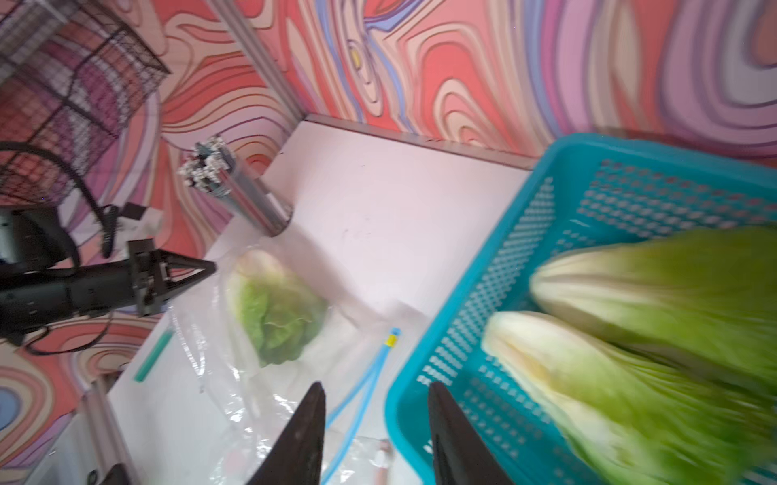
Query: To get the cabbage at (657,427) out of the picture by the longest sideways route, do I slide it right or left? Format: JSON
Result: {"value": "left"}
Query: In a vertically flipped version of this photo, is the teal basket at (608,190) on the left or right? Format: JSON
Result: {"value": "right"}
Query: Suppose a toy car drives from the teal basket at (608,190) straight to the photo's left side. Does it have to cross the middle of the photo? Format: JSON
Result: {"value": "yes"}
